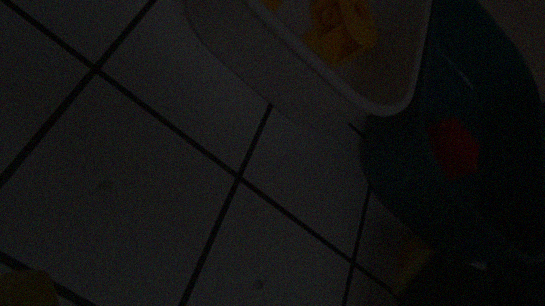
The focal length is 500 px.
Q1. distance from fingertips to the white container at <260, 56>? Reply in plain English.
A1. The separation between the fingertips and the white container at <260, 56> measures 212 mm.

